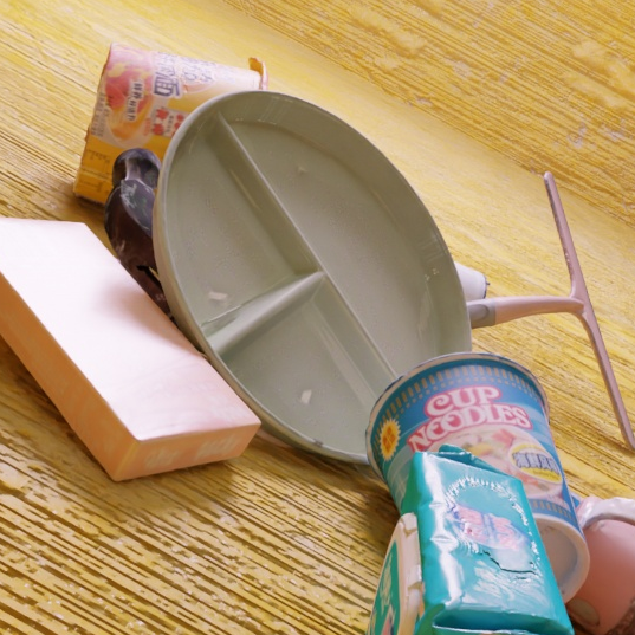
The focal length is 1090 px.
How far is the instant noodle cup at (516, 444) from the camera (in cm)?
52.3
